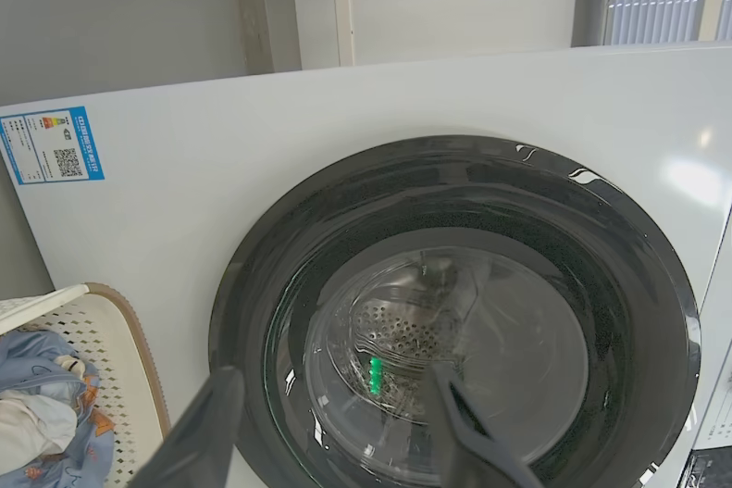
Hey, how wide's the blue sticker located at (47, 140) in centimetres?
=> approximately 6.5cm
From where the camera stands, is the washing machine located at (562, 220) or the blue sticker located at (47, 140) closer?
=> the washing machine
